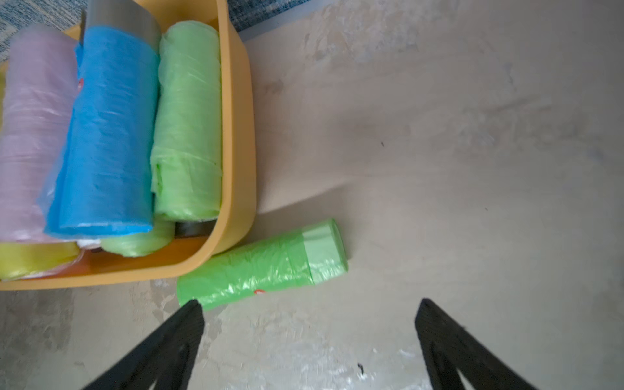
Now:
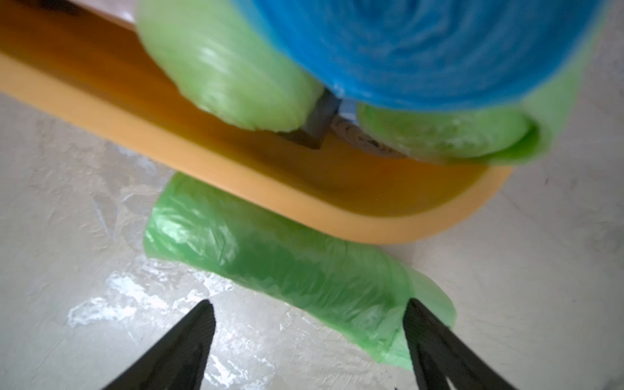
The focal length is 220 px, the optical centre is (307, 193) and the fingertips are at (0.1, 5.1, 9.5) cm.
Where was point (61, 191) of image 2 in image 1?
[142, 317]
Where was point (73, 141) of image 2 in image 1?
[141, 291]
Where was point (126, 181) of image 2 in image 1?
[161, 298]
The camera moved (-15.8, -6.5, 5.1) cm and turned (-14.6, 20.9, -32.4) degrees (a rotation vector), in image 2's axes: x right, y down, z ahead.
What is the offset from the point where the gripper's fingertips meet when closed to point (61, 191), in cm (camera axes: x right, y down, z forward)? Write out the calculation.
Match in image 1: (142, 317)
Lens distortion: small
Without the rotation = (142, 317) rotated by (14.6, -20.9, 32.4) degrees = (-72, 119)
Disparity in x = -72 − 61 = -133 px
Pixels from centre = -72 − 307 = -379 px
Depth = (focal length × move right − pixels from centre × move ahead) / disparity = (220 × (-15.8) − (-379) × 5.1) / (-133) = (-3476 − (-1932.9)) / (-133) = -1543.1 / (-133) = 11.6 cm
Right of the camera = (x − centre x) × depth / focal length = (61 − 307) × 11.6 / 220 = -13.0 cm
Down from the camera = (y − centre y) × depth / focal length = (191 − 193) × 11.6 / 220 = -0.1 cm
Offset = (right, down, depth) − fingertips = (-13.0, -0.1, 11.6) − (0.1, 5.1, 9.5) = (-13.1, -5.2, 2.1) cm
Is that point where the fingertips would close? no
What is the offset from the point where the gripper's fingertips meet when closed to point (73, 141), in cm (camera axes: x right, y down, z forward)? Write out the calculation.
Match in image 1: (141, 291)
Lens distortion: small
Without the rotation = (141, 291) rotated by (14.6, -20.9, 32.4) degrees = (-61, 85)
Disparity in x = -61 − 73 = -134 px
Pixels from centre = -61 − 307 = -368 px
Depth = (focal length × move right − pixels from centre × move ahead) / disparity = (220 × (-15.8) − (-368) × 5.1) / (-134) = (-3476 − (-1876.8)) / (-134) = -1599.2 / (-134) = 11.9 cm
Right of the camera ≈ -12.8 cm
Down from the camera ≈ -2.7 cm
Offset = (right, down, depth) − fingertips = (-12.8, -2.7, 11.9) − (0.1, 5.1, 9.5) = (-12.9, -7.8, 2.4) cm
Is that point where the fingertips would close? no
